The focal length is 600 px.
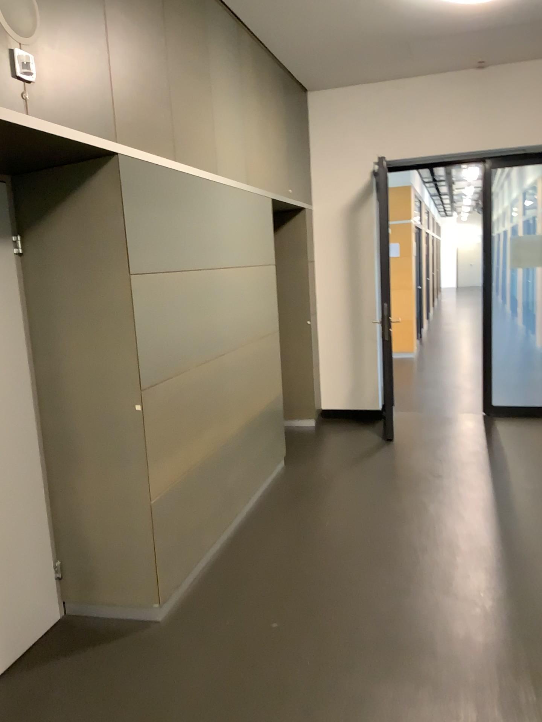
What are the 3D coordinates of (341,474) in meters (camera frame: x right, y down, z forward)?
(0.53, 0.90, 4.47)

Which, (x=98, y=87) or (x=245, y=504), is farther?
(x=245, y=504)

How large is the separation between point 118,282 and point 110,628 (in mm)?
1564

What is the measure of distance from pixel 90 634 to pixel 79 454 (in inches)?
31.6

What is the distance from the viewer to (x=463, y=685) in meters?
2.24

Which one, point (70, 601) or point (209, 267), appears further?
point (209, 267)

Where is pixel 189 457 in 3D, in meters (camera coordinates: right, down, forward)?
(-0.41, 0.53, 3.08)

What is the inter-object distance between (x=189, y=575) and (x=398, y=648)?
1.14 m

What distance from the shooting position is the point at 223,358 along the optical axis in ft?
11.9

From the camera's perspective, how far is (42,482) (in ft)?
9.08

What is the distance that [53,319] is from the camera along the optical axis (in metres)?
2.65

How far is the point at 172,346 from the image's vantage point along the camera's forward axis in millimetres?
2916

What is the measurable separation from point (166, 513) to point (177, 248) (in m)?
1.29

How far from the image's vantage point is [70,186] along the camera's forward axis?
2535mm

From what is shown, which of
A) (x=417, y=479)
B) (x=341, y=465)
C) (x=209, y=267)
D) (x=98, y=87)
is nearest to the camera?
(x=98, y=87)

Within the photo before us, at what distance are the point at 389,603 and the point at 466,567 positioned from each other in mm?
535

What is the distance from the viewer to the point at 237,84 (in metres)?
3.90

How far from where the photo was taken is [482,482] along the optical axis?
4148 mm

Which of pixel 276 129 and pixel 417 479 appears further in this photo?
pixel 276 129

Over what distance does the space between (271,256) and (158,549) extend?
2.52 meters

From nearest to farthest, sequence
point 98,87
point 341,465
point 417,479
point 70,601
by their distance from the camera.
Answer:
1. point 98,87
2. point 70,601
3. point 417,479
4. point 341,465

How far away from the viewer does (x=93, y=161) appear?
97.8 inches

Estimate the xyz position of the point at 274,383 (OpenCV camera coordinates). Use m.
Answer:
(0.03, 0.24, 4.75)
